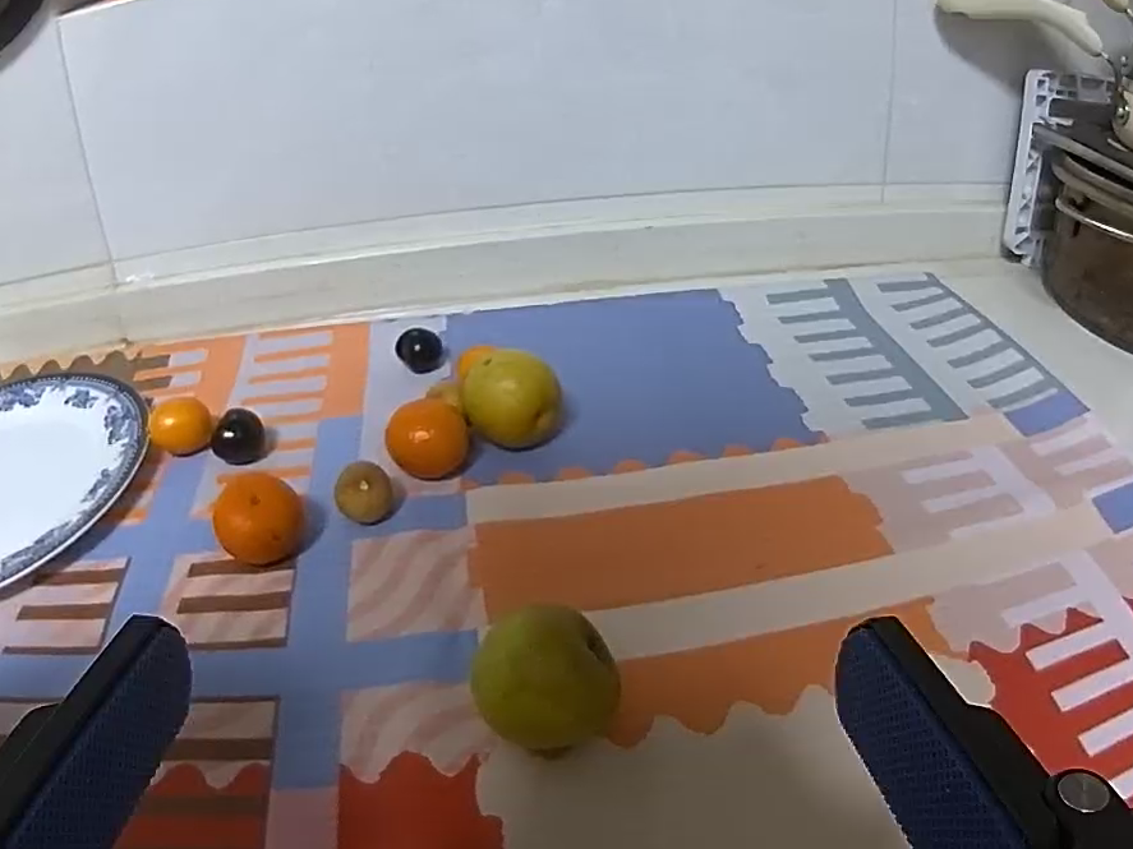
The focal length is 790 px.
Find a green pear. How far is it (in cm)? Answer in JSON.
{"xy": [544, 676], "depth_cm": 23.2}
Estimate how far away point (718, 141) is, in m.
0.53
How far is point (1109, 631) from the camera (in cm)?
25.3
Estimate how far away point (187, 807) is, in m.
0.23
